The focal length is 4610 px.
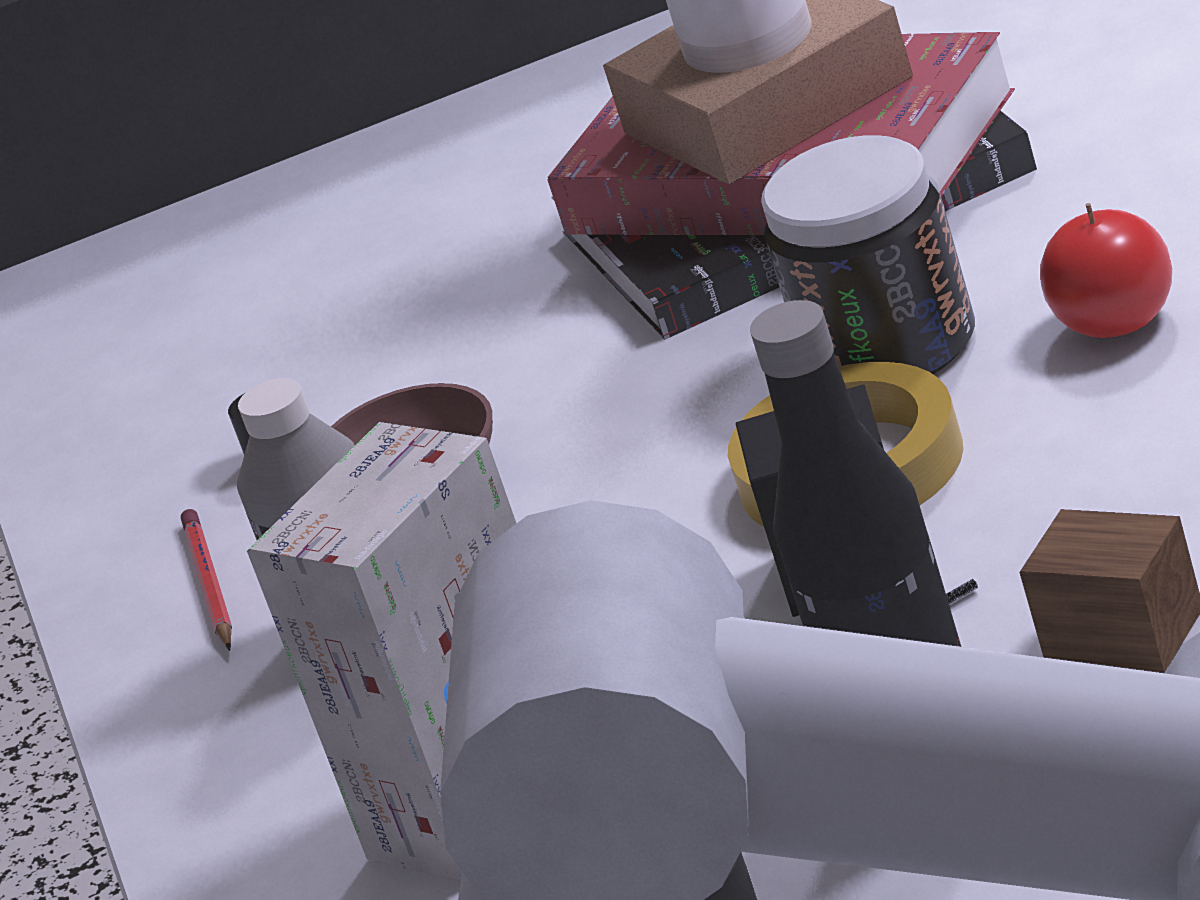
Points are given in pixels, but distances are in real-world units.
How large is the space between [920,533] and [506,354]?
0.510m

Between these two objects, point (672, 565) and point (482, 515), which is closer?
point (672, 565)

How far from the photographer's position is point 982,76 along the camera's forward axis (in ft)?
7.694

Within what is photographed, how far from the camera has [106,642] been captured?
221.7 centimetres

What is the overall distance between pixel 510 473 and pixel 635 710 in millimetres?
810

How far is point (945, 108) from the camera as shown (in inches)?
90.76

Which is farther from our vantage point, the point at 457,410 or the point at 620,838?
the point at 457,410

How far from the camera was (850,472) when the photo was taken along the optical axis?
1.844 m

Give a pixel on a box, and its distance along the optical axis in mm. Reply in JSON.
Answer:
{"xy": [763, 96], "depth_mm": 2295}

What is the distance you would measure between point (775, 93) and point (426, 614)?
0.475 meters

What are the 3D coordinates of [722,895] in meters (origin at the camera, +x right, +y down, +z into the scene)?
(0.047, 0.171, 1.765)

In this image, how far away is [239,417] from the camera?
2295 mm

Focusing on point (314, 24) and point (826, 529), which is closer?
point (826, 529)

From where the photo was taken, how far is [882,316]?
2.180 meters

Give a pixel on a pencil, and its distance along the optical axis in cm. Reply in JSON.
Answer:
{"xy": [207, 576], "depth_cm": 222.5}

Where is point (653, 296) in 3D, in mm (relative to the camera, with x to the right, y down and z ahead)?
(27, -77, 2301)

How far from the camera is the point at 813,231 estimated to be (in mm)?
2163

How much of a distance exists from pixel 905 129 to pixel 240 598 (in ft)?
1.337

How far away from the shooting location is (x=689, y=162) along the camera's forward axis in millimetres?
2328
